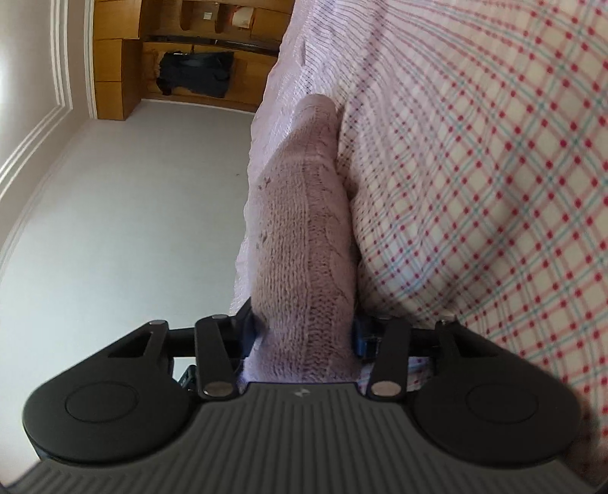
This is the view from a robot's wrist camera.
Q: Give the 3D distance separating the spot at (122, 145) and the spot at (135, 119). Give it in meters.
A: 0.630 m
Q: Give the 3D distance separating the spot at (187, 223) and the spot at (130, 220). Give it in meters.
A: 0.574 m
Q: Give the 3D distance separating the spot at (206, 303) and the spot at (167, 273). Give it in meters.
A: 0.422 m
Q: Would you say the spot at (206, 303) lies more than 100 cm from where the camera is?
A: Yep
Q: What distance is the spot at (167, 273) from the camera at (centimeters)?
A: 213.5 cm
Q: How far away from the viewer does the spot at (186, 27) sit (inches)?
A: 97.6 in
